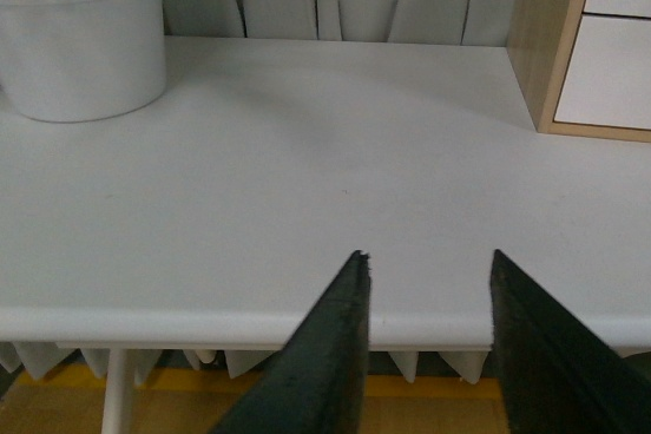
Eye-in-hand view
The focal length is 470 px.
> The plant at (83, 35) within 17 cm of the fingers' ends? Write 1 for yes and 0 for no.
0
